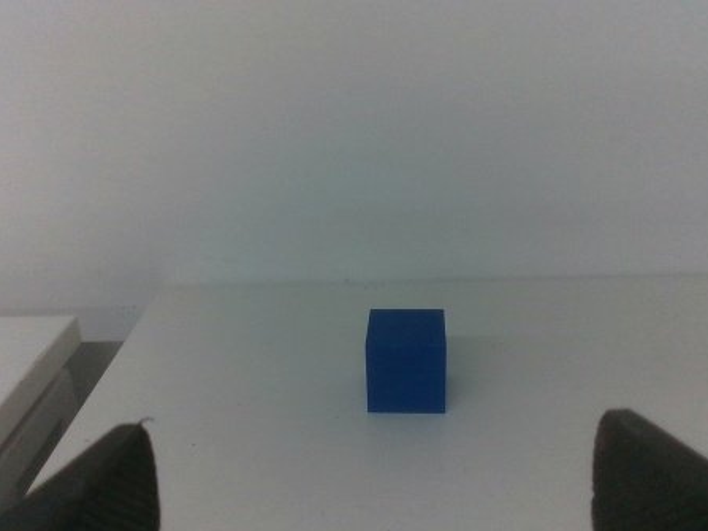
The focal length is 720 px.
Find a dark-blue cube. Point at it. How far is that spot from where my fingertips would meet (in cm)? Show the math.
Where the fingertips would meet: at (375, 472), depth ≈ 11.9 cm
Dark-blue cube: at (406, 360), depth ≈ 43.6 cm
Forward = object depth - fingertip depth = 43.6 - 11.9 = 31.7 cm
Right of the fingertips ≈ 3.0 cm
Down from the fingertips ≈ 1.4 cm
Total distance = sqrt(forward^2 + right^2 + down^2) = sqrt(31.7^2 + 3.0^2 + 1.4^2) = 31.9 cm
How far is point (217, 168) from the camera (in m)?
0.597
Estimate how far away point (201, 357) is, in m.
0.530
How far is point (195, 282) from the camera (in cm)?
64.3
